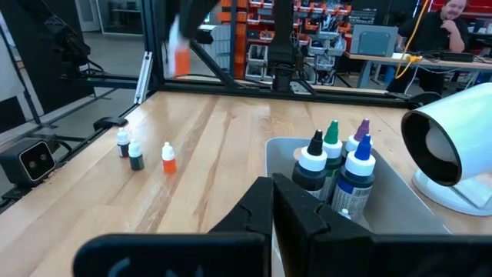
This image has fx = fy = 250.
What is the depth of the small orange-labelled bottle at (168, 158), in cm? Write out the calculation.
Actual size ~ 4.8 cm
Edges: (166, 141), (170, 173)
Size in the image = sqrt((170 - 166)**2 + (173 - 141)**2) = 32 px
Depth = focal length * actual size / size in the image = 250 * 4.8 / 32 = 37.5 cm
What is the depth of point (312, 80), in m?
2.233
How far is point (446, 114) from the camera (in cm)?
29.2
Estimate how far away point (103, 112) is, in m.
2.561
